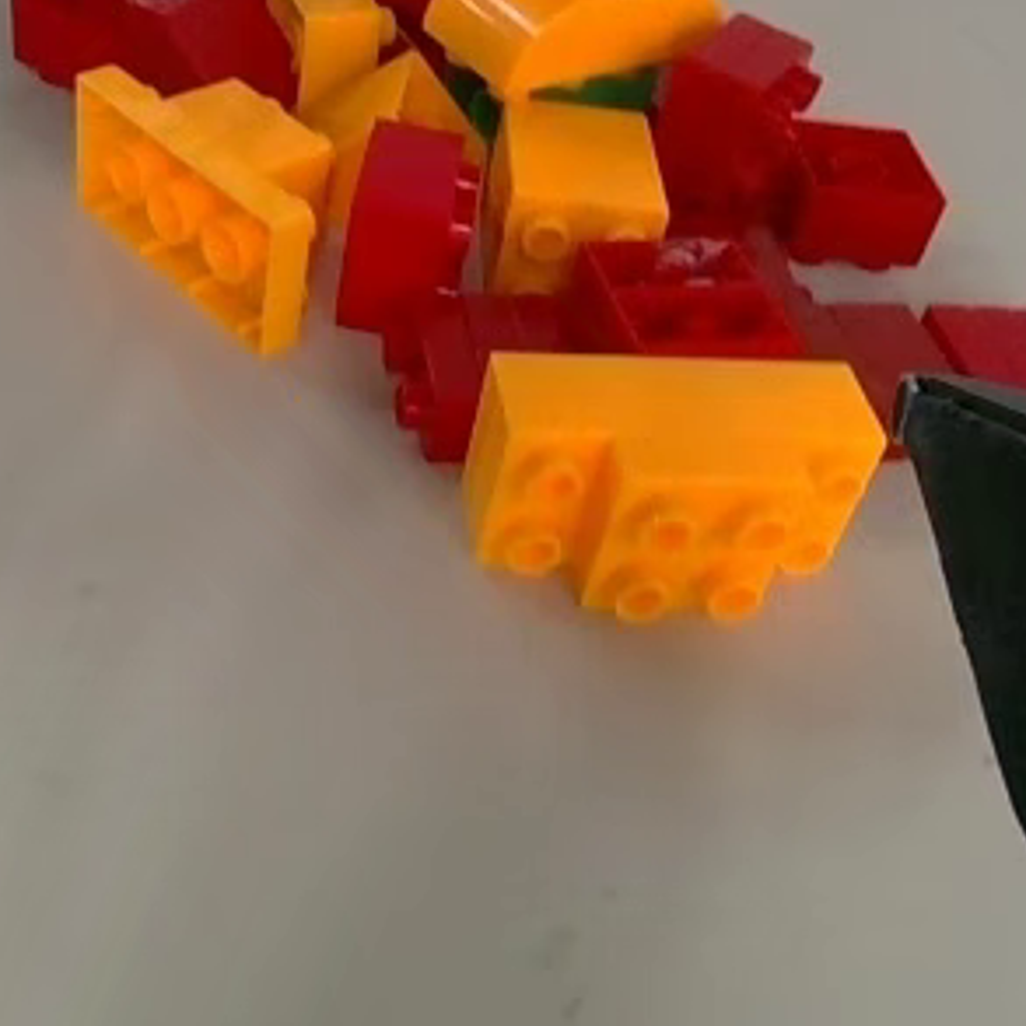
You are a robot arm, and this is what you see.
Prompt: With respect to the block at (x=660, y=484), what is the relative position of the yellow brick at (x=576, y=180) along the camera's left/right, up/down and forward/back axes? (in cm)
Response: 0.3 to the left, 5.3 up, 6.3 forward

Prompt: Robot gripper fingers open to 8 centimetres: is the block at (x=660, y=484) narrow enough to fit between them? (Y/N)
Response: Y

